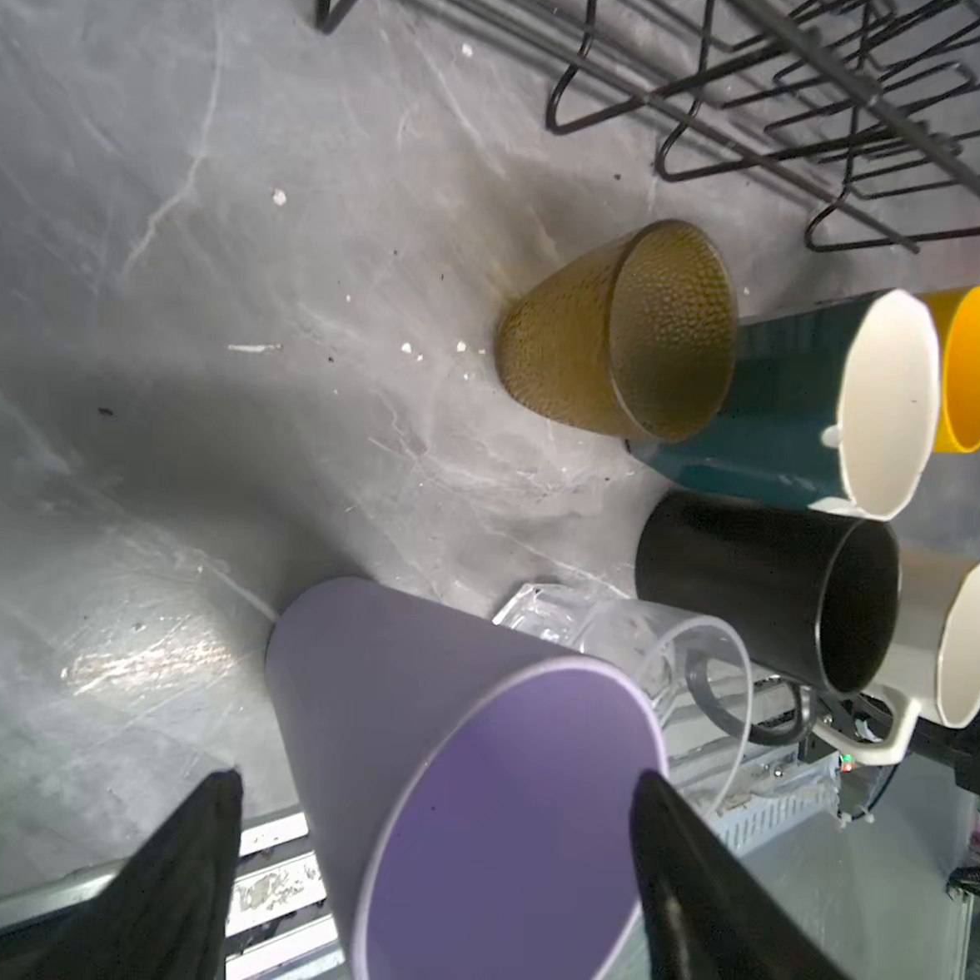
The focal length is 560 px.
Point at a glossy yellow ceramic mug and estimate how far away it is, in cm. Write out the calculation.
Position in the image: (972, 308)
Endpoints: (960, 288), (976, 450)
Apparent size = sqrt((976 - 960)**2 + (450 - 288)**2) = 163 px
Actual size ~ 8.5 cm
Depth = focal length * actual size / apparent size = 560 * 8.5 / 163 = 29.2 cm
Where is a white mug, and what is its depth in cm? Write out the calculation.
Position in the image: (933, 676)
Endpoints: (874, 764), (974, 559)
Apparent size = sqrt((974 - 874)**2 + (764 - 559)**2) = 228 px
Actual size ~ 11.0 cm
Depth = focal length * actual size / apparent size = 560 * 11.0 / 228 = 27.0 cm
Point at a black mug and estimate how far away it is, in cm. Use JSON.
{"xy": [795, 575], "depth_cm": 24.6}
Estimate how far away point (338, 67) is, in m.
0.209
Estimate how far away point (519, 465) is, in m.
0.271
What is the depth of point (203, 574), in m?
0.204
